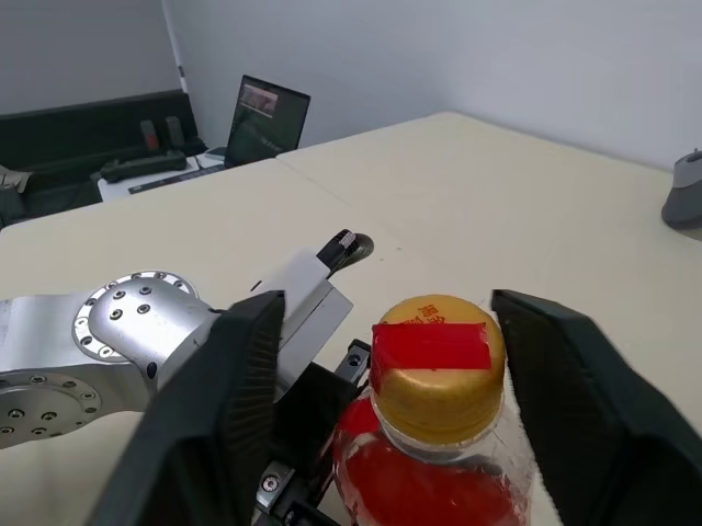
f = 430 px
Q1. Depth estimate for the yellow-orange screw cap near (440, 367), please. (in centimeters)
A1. 9 centimeters.

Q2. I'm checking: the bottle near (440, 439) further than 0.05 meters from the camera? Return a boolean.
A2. true

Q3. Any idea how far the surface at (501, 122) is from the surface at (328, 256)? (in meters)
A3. They're about 0.72 meters apart.

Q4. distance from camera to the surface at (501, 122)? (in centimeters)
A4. 78 centimeters from the camera.

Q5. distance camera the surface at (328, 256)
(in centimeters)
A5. 17 centimeters, roughly.

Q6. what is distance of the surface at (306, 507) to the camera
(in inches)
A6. I'd estimate 6 inches.

